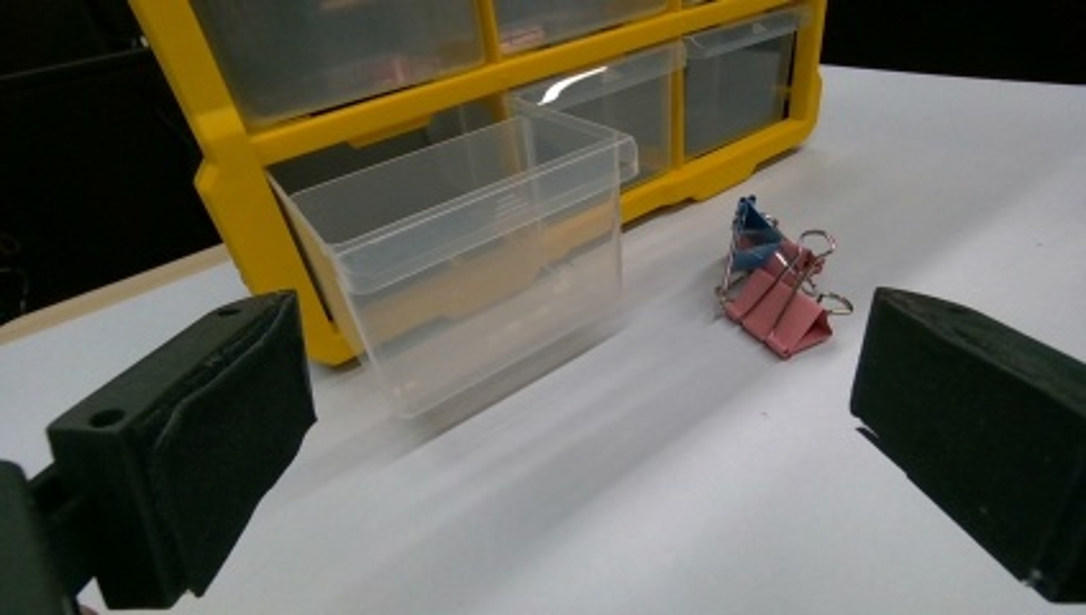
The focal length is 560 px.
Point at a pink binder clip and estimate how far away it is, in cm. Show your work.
Pixel: (782, 313)
Opposite edges: (767, 263), (832, 329)
Apparent size = √((832 − 767)² + (329 − 263)²) = 93 px
Real size ≈ 4.3 cm
Distance from the camera = focal length × real size / apparent size = 560 × 4.3 / 93 = 25.9 cm
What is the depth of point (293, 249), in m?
0.24
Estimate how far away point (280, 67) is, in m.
0.22
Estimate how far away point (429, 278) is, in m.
0.19
